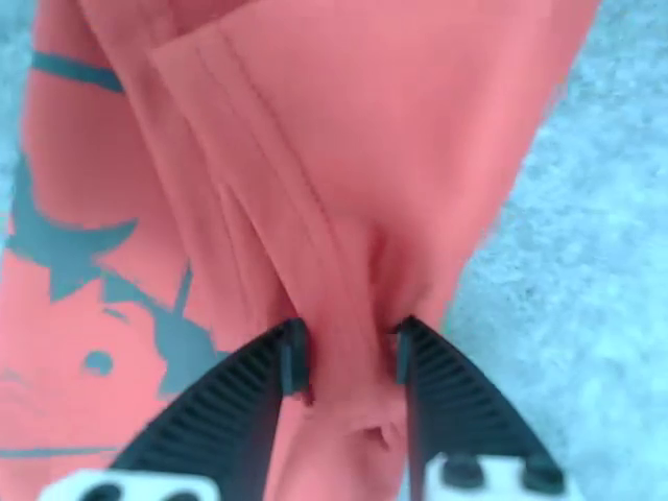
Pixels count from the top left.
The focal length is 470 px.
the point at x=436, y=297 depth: 5.5 in
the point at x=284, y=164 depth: 5.0 in
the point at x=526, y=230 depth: 5.4 in
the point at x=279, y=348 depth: 4.7 in
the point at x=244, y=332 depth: 5.7 in
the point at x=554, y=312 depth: 5.8 in
